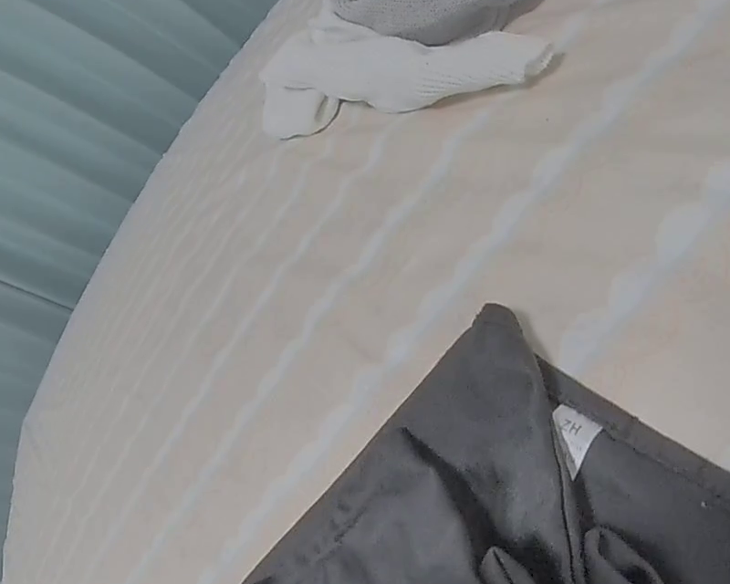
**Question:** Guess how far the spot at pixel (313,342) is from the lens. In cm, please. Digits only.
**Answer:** 29.7

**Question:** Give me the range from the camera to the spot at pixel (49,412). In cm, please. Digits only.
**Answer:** 92.6

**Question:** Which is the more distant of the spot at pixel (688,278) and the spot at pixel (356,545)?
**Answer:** spot at pixel (356,545)

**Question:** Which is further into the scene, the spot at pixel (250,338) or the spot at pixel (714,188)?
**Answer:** spot at pixel (250,338)

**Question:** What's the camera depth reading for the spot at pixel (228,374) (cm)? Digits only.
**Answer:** 35.7

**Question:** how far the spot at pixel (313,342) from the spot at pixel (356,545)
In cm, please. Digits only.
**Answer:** 13.6

